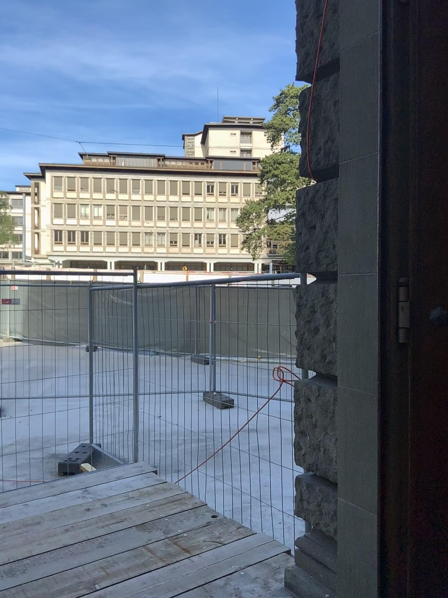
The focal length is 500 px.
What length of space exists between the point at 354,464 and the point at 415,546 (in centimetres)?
50

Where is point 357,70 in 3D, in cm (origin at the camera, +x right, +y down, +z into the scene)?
(57, -95, 212)

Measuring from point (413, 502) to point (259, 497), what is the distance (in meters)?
2.93

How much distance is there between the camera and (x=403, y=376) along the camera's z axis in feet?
5.93

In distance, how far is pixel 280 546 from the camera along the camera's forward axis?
124 inches

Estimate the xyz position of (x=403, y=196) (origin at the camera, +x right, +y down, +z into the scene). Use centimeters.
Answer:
(64, -34, 177)

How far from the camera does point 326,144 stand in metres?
2.36

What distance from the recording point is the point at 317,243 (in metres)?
2.45

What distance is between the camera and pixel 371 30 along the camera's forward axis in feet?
6.32

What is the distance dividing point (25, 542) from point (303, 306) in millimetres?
2308

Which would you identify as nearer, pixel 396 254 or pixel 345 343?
pixel 396 254

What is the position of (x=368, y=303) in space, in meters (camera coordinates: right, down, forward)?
(0.62, 0.05, 2.12)

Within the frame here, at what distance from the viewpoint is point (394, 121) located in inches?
70.6

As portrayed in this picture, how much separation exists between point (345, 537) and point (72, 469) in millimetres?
3300

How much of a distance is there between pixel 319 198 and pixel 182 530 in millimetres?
2337

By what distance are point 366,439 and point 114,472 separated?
9.76 feet

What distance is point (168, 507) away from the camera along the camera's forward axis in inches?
144

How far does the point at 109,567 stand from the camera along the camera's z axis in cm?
285

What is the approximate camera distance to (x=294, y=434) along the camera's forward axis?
2650 mm
